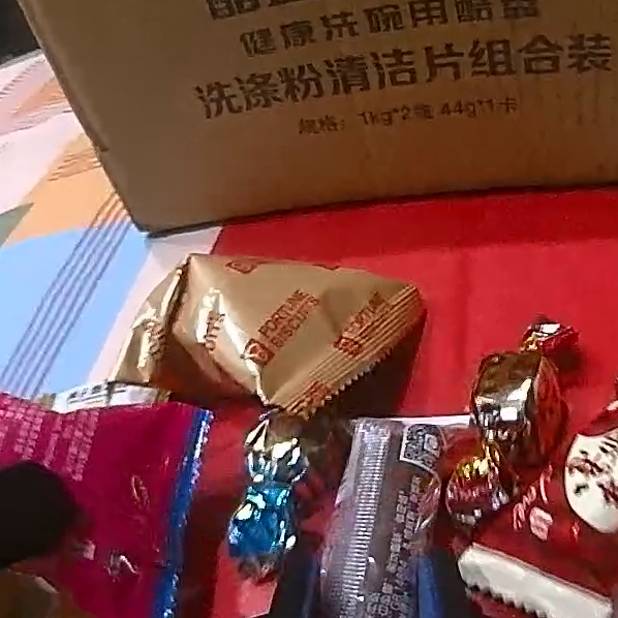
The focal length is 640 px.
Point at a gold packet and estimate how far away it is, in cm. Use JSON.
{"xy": [276, 334], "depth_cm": 14.9}
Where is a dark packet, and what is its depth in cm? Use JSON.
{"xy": [374, 572], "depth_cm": 11.8}
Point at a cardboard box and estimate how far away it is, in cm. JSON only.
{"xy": [388, 26], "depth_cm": 16.7}
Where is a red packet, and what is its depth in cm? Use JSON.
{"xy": [595, 499], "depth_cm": 11.8}
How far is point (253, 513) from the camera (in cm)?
14.3
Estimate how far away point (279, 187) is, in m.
0.223
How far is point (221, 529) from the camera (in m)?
0.156
